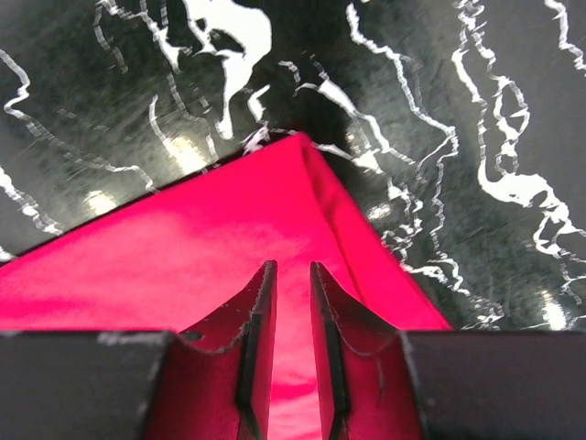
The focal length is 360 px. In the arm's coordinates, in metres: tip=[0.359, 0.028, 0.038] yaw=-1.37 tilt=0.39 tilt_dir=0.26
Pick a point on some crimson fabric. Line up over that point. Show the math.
Crimson fabric: pixel (157, 263)
Where the gripper would land: (294, 238)
Error right in the picture ≈ -0.069 m
Error up in the picture ≈ -0.013 m
Picture right, in the arm's axes = (cos(yaw), sin(yaw)) = (cos(-1.37), sin(-1.37)) = (0.199, -0.980)
Picture up, in the arm's axes = (-sin(yaw), cos(yaw)) = (0.980, 0.199)
Move = error right * picture right + error up * picture up = -0.069 * (0.199, -0.980) + (-0.013) * (0.980, 0.199) = (-0.026, 0.065) m
Target = tip + move = (0.359, 0.028) + (-0.026, 0.065) = (0.333, 0.093) m
Distance to move = sqrt((-0.026)^2 + 0.065^2) = 0.070 m
Already lined up (within 0.02 m)? 0.070 >= 0.02, so no
